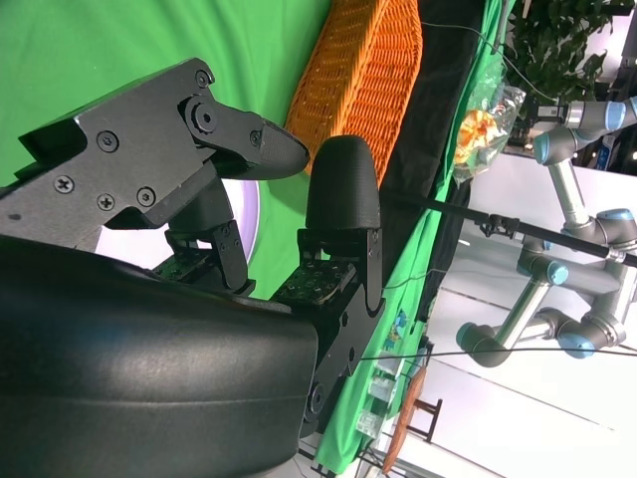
The camera's distance to the point at 569,386 comes out to 1.68 meters.
Of the two, the point at 421,147 and the point at 452,269, the one nearest the camera is the point at 421,147.
The point at 574,395 lies at roughly 1.67 meters from the camera.
From the camera's viewpoint, the farther of the point at 560,378 and the point at 297,51 is the point at 560,378.
The point at 611,400 sits 1.63 meters from the camera.
As the crow flies, the point at 421,147 to the point at 574,395 is 1.44 meters.
